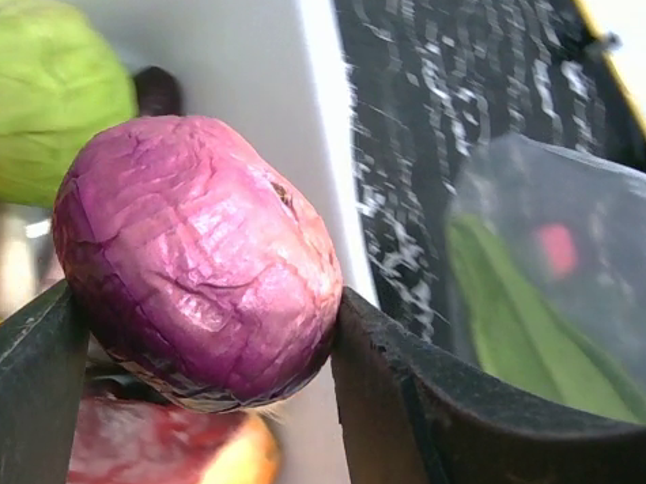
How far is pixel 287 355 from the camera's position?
0.117 m

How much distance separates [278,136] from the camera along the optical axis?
0.879ft

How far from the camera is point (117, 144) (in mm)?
118

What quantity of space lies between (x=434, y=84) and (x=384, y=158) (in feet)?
0.293

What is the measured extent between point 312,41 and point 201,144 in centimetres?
14.1

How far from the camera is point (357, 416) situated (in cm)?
12.1

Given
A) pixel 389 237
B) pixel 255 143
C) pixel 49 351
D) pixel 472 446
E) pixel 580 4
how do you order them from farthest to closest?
pixel 580 4
pixel 389 237
pixel 255 143
pixel 49 351
pixel 472 446

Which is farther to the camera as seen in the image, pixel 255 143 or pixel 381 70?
pixel 381 70

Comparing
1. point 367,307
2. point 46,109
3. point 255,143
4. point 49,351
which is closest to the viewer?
point 49,351

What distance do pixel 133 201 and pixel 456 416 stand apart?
70mm

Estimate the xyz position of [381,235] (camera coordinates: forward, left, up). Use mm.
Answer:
(456, -42, 5)

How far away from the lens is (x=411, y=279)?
470 mm

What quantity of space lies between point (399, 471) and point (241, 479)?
0.686 feet

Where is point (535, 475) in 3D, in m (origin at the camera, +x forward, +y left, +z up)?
(0.057, -0.018, -0.021)

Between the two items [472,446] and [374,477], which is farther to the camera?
[374,477]

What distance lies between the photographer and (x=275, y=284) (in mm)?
114

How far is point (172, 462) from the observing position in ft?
0.857

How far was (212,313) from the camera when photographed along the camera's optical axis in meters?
0.108

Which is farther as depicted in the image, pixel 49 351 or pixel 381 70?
pixel 381 70

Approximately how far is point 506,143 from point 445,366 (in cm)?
48.3

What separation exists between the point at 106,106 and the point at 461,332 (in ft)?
1.158

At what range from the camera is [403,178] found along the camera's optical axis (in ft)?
1.555

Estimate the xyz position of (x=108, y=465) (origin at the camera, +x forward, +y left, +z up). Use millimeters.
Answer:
(240, 91, -95)
